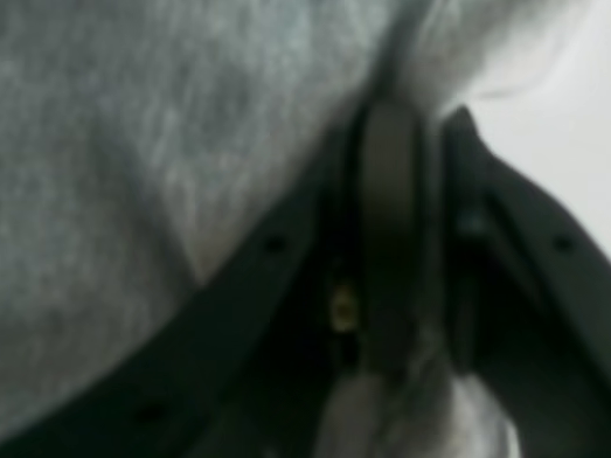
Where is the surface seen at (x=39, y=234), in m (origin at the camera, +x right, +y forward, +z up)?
(-0.045, 0.121, 0.000)

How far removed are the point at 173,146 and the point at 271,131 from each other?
17 mm

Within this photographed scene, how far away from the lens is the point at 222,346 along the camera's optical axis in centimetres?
7.2

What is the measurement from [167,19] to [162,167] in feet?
0.086

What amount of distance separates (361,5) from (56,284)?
72 millimetres

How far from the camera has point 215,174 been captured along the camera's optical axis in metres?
0.115

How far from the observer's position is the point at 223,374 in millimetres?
68

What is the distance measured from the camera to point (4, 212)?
0.398ft

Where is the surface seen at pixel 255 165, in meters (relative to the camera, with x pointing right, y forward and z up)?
(-0.008, 0.114, 0.011)

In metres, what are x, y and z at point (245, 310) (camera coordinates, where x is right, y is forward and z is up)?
(-0.006, 0.077, -0.009)

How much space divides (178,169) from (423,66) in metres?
0.046

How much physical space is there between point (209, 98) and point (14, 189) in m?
0.037

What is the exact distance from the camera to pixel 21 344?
123 millimetres

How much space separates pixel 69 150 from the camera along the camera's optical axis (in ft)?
0.395

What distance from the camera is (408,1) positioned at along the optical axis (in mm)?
110

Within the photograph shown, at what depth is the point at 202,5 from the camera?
0.115 meters

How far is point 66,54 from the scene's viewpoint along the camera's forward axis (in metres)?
0.120
